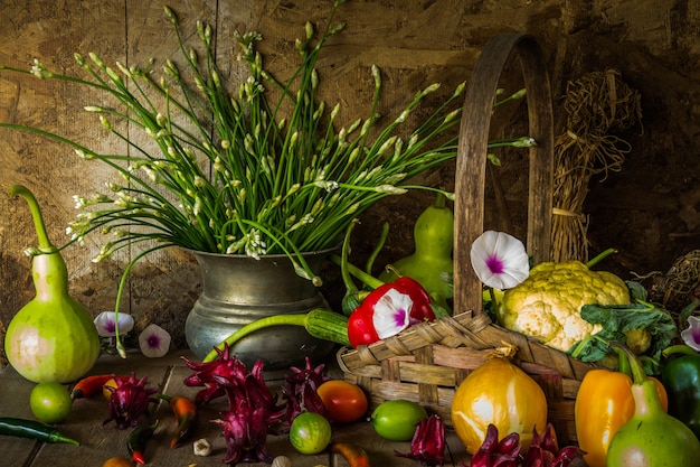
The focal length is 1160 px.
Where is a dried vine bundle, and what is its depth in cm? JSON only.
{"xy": [587, 152], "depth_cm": 135.6}
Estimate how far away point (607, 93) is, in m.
1.363
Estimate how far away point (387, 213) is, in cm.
143.6
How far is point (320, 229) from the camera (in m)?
1.270
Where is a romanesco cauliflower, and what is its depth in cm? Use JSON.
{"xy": [559, 302], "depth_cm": 112.0}
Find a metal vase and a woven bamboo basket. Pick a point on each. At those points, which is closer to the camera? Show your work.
Metal vase: pixel (252, 304), depth: about 126.3 cm
Woven bamboo basket: pixel (471, 327), depth: about 109.0 cm
Comparison: 109.0 < 126.3
Closer: woven bamboo basket
